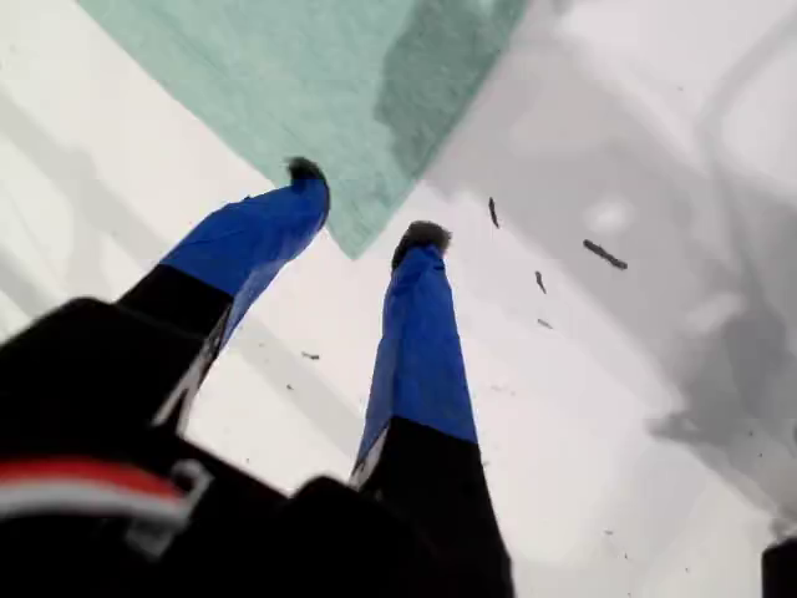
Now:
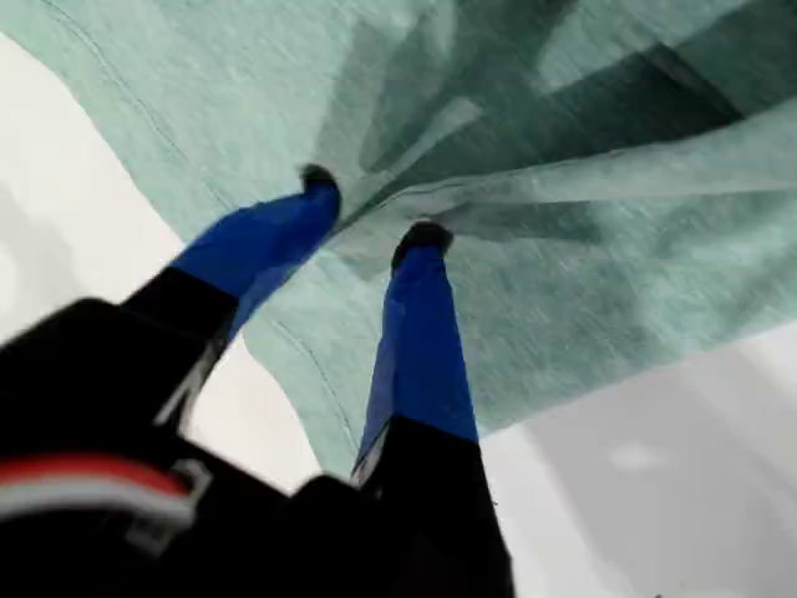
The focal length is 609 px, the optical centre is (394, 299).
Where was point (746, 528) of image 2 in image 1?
[543, 88]
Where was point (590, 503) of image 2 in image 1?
[444, 151]
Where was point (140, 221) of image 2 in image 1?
[107, 102]
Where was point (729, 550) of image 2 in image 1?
[543, 122]
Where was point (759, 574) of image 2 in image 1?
[574, 133]
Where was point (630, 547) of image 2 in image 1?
[486, 177]
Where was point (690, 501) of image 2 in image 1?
[498, 91]
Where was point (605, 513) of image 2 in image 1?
[457, 154]
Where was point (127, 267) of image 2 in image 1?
[113, 154]
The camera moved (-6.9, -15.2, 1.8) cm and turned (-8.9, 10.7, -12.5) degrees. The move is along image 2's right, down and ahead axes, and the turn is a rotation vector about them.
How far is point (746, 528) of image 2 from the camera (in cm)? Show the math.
Same point in image 1: (543, 88)
Lens distortion: small
With the camera's turn undone = (543, 88) rotated by (8.9, -10.7, 12.5) degrees = (486, 13)
Disparity in y = 13 − 528 = -515 px
Pixels from centre = 13 − 299 = -286 px
Depth = (focal length × move down − pixels from centre × move ahead) ÷ disparity = (609 × (-15.2) − (-286) × 1.8) ÷ (-515) = (-9256.8 − (-514.8)) ÷ (-515) = -8742 ÷ (-515) = 17.0 cm
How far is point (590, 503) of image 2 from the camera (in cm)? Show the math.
Same point in image 1: (444, 151)
Lens distortion: small
With the camera's turn undone = (444, 151) rotated by (8.9, -10.7, 12.5) degrees = (373, 50)
Disparity in y = 50 − 503 = -453 px
Pixels from centre = 50 − 299 = -249 px
Depth = (focal length × move down − pixels from centre × move ahead) ÷ disparity = (609 × (-15.2) − (-249) × 1.8) ÷ (-453) = (-9256.8 − (-448.2)) ÷ (-453) = -8808.6 ÷ (-453) = 19.4 cm
